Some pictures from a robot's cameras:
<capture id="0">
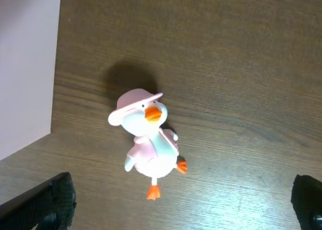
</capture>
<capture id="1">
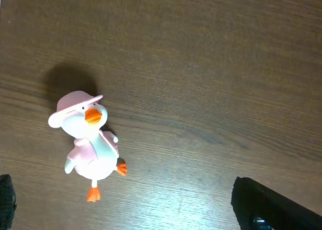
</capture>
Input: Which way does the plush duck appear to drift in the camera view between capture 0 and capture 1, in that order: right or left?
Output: left
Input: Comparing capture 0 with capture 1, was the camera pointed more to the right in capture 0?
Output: no
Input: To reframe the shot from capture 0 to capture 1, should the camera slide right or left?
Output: right
